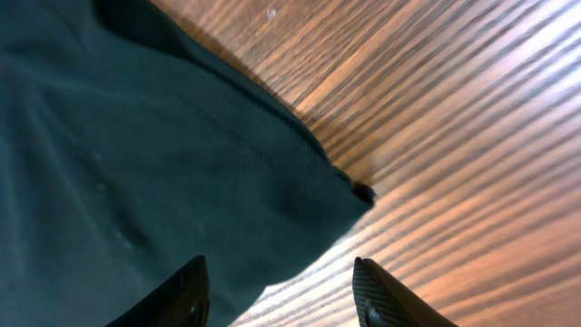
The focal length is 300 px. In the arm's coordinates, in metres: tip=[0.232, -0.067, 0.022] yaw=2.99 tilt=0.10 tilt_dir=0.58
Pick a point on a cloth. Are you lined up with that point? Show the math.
Cloth: pixel (164, 168)
Spot straight below the gripper: (294, 208)
Gap right in the picture ≈ -0.054 m
Gap up in the picture ≈ 0.015 m
Picture right, in the arm's axes = (cos(yaw), sin(yaw)) = (cos(2.99), sin(2.99)) = (-0.989, 0.151)
Picture up, in the arm's axes = (-sin(yaw), cos(yaw)) = (-0.151, -0.989)
Move = gap right × picture right + gap up × picture up = -0.054 × (-0.989, 0.151) + 0.015 × (-0.151, -0.989) = (0.051, -0.023) m
New position = tip + move = (0.232, -0.067) + (0.051, -0.023) = (0.283, -0.090) m
Distance to move = √(0.051² + (-0.023)²) = 0.056 m
Lined up (within 0.02 m)? 0.056 ≥ 0.02, so no
